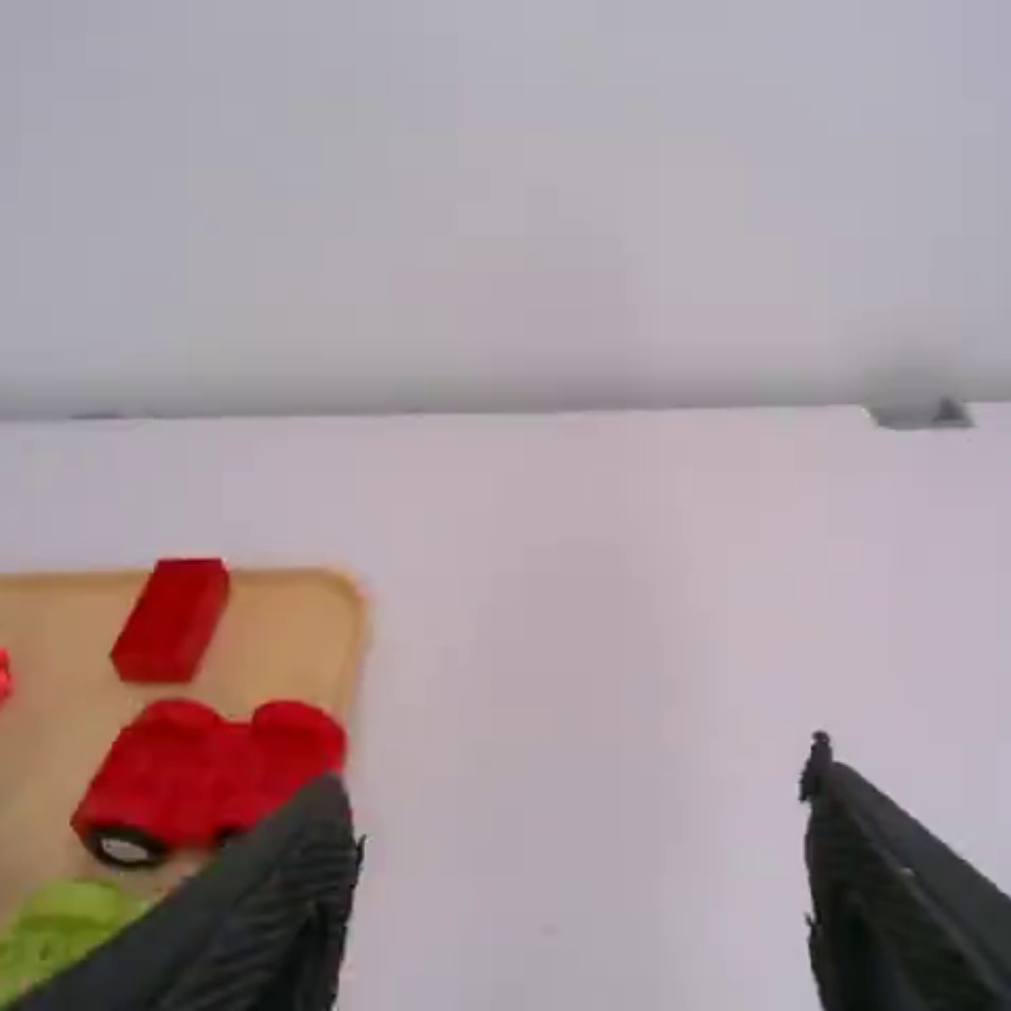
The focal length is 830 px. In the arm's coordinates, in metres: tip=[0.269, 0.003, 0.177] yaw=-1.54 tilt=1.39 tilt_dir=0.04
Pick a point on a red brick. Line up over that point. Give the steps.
Red brick: at (171, 620)
Spot straight below the gripper: below the image
Gap right in the image: about -0.193 m
Gap up in the image: about 0.221 m
Image right, in the arm's axes = (cos(yaw), sin(yaw)) = (cos(-1.54), sin(-1.54)) = (0.031, -1.000)
Image up, in the arm's axes = (-sin(yaw), cos(yaw)) = (1.000, 0.031)
Move = gap right * image right + gap up * image up = -0.193 * (0.031, -1.000) + 0.221 * (1.000, 0.031) = (0.215, 0.200) m
Target = tip + move = (0.269, 0.003) + (0.215, 0.200) = (0.484, 0.203) m
Distance to move = sqrt(0.215^2 + 0.200^2) = 0.294 m
Lined up already (within 0.02 m)? 0.294 >= 0.02, so no
